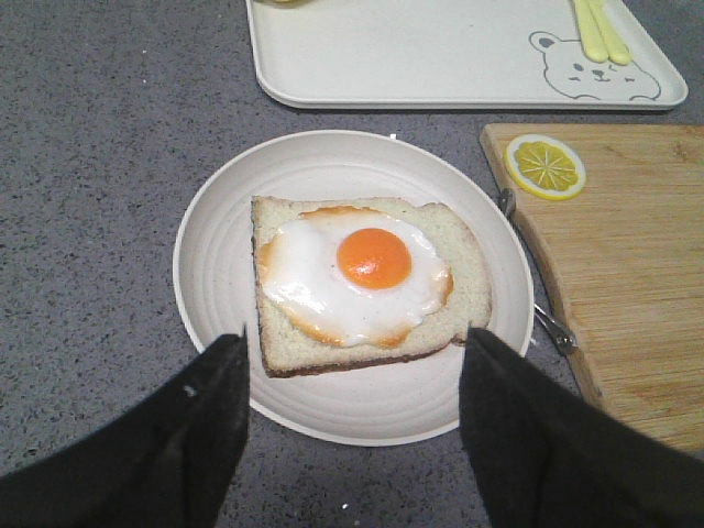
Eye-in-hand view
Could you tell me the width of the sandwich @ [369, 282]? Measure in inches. Looks like 5.3 in.
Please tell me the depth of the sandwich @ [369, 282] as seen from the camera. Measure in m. 0.291 m or so.
